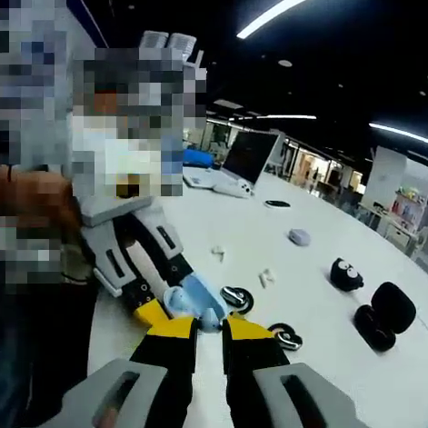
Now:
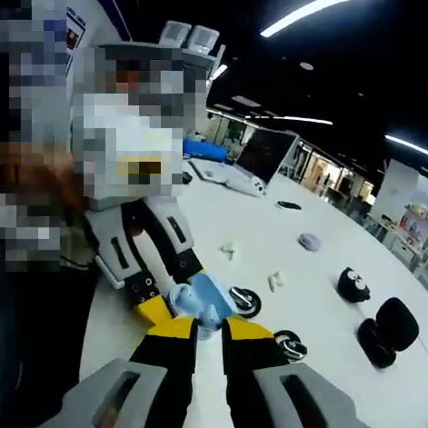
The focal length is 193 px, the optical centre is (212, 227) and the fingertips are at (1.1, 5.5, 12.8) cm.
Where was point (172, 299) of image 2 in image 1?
[166, 301]
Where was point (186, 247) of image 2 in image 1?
[176, 253]
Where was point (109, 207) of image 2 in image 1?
[101, 222]
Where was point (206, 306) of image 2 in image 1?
[204, 309]
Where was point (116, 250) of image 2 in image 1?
[112, 261]
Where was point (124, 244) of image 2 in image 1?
[119, 255]
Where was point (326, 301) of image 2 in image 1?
[319, 292]
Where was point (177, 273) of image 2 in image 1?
[170, 278]
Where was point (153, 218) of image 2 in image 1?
[143, 229]
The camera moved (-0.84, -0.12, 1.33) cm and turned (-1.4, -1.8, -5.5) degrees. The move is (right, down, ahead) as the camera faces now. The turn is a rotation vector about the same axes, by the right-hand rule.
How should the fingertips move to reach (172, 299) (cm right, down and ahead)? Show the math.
Same point in image 1: (166, 301)
Lens distortion: small
Corrected for the turn = (166, 301) rotated by (1.4, 1.8, 5.5) degrees = (166, 291)
Parallax in y = 291 - 299 = -8 px, too small to triangulate
Depth ~ 13.3 cm
Right of the camera ~ -3.0 cm
Down from the camera ~ 5.3 cm
From the fingertips = (right, down, depth) - fingertips = (-3.0, 5.3, 13.3) - (1.1, 5.5, 12.8) = (-4.1, -0.2, 0.5) cm
Would closing now pinch that exact spot? maybe
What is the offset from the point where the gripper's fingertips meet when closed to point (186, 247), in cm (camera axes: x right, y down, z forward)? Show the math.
Same point in image 1: (176, 253)
Lens distortion: small
Corrected for the turn = (176, 253) rotated by (1.4, 1.8, 5.5) degrees = (180, 245)
Parallax in x = 180 - 186 = -6 px, too small to triangulate
Depth ~ 16.7 cm
Right of the camera = (x - centre x) * depth / focal length = (186 - 212) * 16.7 / 193 = -2.2 cm
Down from the camera = (y - centre y) * depth / focal length = (247 - 227) * 16.7 / 193 = 1.7 cm
From the fingertips = (right, down, depth) - fingertips = (-2.2, 1.7, 16.7) - (1.1, 5.5, 12.8) = (-3.3, -3.8, 3.9) cm
Would closing now pinch that exact spot? no
